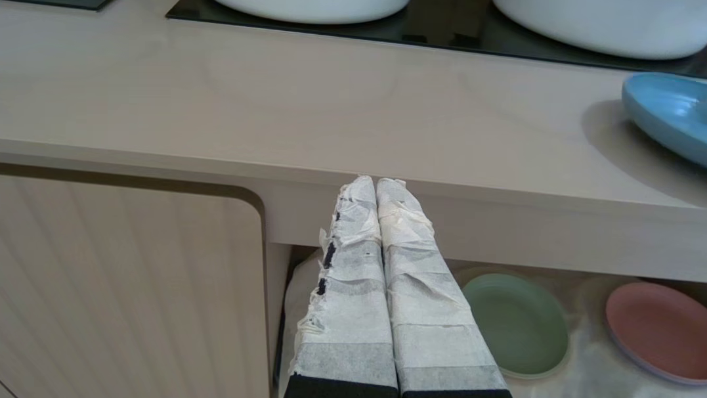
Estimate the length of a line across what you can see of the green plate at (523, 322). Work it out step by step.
Actual size ≈ 19.0 cm
Edge pixels: (500, 272), (546, 372)
Size in pixels = √((546 − 500)² + (372 − 272)²) = 110 px
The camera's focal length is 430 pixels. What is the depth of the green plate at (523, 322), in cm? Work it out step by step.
Distance from the camera = focal length × actual size / size in pixels = 430 × 19.0 / 110 = 74.3 cm
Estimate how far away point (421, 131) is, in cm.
40.9
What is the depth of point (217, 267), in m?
0.43
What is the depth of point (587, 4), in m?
0.56
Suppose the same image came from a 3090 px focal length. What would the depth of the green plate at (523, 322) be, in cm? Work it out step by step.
Distance from the camera = focal length × actual size / size in pixels = 3090 × 19.0 / 110 = 533.7 cm
